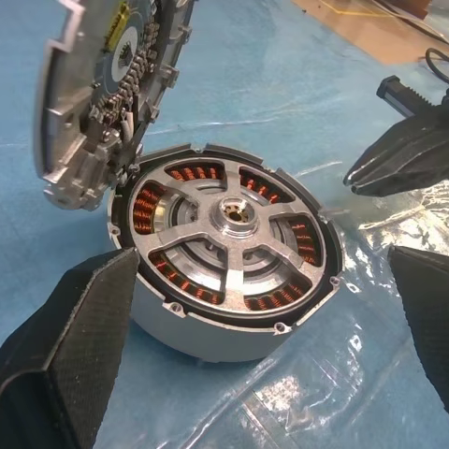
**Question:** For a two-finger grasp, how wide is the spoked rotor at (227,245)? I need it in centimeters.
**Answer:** 8.1 centimeters.

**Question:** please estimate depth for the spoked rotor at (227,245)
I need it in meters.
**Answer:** 0.136 meters.

